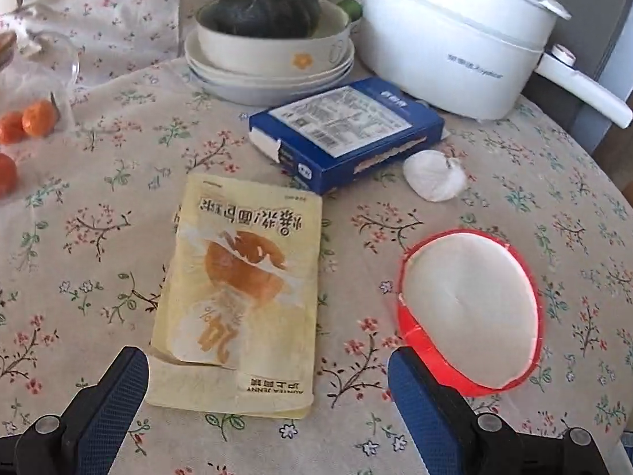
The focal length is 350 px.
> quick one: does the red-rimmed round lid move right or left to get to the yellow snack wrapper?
left
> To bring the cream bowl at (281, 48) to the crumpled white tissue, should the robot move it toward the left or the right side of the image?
right
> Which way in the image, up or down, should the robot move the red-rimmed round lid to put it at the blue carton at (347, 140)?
up
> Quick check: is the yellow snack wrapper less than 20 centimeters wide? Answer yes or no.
Yes.
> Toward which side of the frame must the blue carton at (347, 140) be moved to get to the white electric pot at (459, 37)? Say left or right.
right
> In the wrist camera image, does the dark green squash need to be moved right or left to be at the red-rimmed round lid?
right
